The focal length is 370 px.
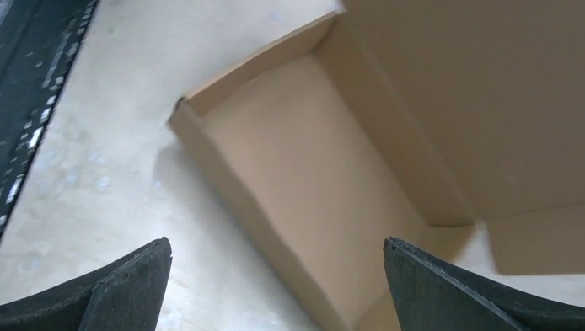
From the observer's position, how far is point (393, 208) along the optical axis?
1.353 feet

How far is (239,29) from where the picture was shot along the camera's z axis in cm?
41.7

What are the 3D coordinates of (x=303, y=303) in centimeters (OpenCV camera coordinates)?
(1.0, 12.1, 31.8)

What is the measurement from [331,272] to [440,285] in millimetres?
263

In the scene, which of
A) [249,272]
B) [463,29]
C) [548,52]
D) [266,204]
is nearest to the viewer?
[548,52]

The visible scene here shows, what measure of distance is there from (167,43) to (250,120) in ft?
0.396

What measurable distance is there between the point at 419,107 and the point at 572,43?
12.5 cm

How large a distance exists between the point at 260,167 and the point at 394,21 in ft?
0.582

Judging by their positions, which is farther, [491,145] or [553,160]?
[491,145]

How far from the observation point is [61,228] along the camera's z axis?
276 millimetres

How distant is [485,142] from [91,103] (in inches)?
13.91

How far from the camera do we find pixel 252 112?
359mm

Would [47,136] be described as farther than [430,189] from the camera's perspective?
No

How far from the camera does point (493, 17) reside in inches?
10.82

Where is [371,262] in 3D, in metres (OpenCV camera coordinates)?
(0.080, 0.099, 0.374)

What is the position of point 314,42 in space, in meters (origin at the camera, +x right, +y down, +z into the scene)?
(0.022, -0.126, 0.377)

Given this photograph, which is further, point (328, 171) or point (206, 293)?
point (328, 171)

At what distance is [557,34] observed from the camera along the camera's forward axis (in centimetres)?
25.9

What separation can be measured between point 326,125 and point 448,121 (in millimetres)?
121

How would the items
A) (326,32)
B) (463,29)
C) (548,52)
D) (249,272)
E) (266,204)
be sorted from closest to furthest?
(548,52) → (463,29) → (249,272) → (266,204) → (326,32)

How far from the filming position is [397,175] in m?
0.416

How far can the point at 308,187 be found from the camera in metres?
0.372

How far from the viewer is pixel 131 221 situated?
29.8cm
